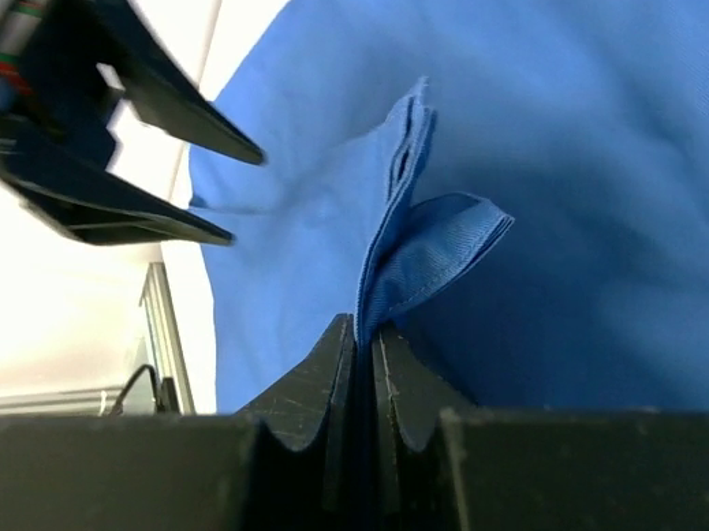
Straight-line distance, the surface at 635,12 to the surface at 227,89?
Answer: 16.2in
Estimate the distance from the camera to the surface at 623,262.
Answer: 6.9in
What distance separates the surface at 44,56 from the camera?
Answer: 8.6in
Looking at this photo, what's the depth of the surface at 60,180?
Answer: 8.8in
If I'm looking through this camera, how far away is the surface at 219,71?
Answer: 23.1in
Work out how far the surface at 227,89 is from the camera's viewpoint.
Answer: 20.1in
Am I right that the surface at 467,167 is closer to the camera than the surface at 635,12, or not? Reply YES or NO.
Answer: NO
